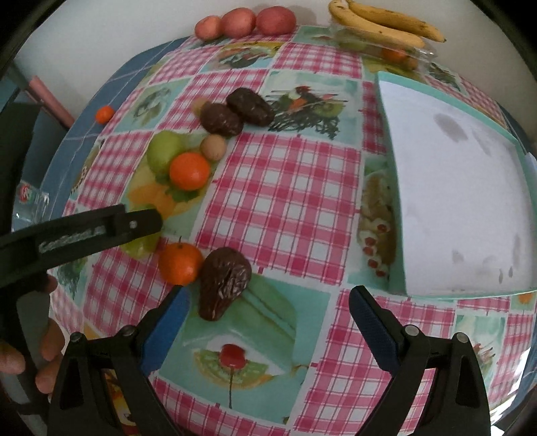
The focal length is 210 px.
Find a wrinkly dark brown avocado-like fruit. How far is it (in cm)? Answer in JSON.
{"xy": [226, 271], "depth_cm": 12.9}
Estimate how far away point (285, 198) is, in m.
0.168
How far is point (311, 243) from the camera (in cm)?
15.4
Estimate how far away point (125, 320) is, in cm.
15.0
